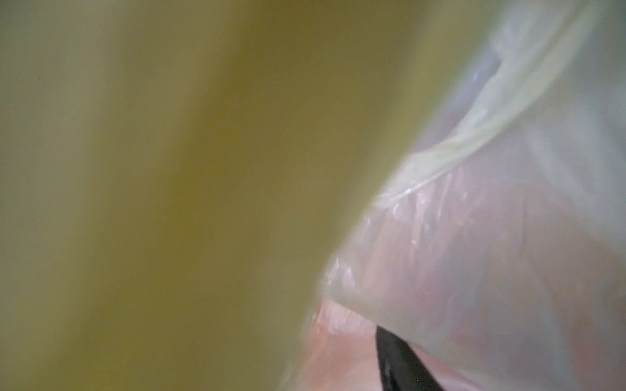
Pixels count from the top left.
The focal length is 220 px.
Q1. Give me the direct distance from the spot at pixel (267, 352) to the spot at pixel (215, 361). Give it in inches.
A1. 1.1 in

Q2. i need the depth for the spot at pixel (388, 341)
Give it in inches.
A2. 3.1 in

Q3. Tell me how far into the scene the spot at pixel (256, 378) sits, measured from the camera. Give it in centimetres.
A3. 8.9 cm

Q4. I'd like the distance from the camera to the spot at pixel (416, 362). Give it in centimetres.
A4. 6.8 cm

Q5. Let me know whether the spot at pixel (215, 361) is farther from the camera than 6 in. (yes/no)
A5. no

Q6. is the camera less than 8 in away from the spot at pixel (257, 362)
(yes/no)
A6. yes

